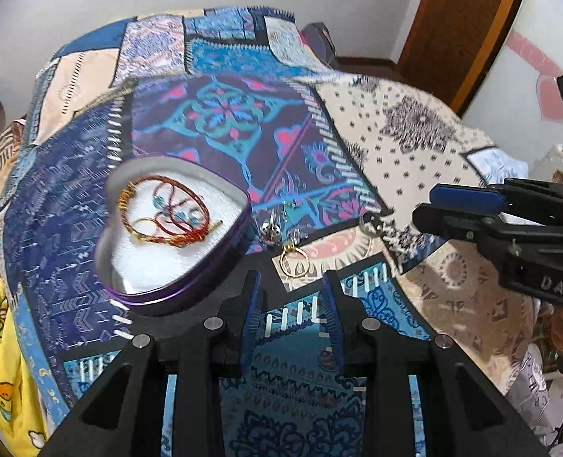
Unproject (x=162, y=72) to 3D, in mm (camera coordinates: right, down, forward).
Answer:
(-246, -308, 376)

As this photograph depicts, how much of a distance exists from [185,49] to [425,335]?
0.639 m

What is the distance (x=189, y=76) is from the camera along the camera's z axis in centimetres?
23.1

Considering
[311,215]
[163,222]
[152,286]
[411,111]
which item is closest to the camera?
[152,286]

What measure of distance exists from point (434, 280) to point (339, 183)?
0.116m

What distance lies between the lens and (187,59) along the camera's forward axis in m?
0.412

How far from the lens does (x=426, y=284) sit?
16.2 cm

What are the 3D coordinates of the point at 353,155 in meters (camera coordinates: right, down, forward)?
(0.072, -0.073, 0.228)

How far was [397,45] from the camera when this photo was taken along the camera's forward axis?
1.513 metres

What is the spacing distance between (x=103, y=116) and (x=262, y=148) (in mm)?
173

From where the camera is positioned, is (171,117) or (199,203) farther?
(171,117)

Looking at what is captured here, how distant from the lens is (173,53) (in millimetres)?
402

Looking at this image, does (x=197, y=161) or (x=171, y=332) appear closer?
(x=171, y=332)

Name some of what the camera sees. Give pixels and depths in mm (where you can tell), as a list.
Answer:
- silver ring (271, 231)
- patchwork bedspread (412, 151): 219 mm
- wooden door (463, 24)
- purple heart-shaped box (181, 294): 117 mm
- gold ring (295, 261)

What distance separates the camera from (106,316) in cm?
11.6

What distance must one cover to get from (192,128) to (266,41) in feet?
1.717

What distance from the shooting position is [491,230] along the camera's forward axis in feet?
0.280

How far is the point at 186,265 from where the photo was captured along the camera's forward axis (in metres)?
0.122
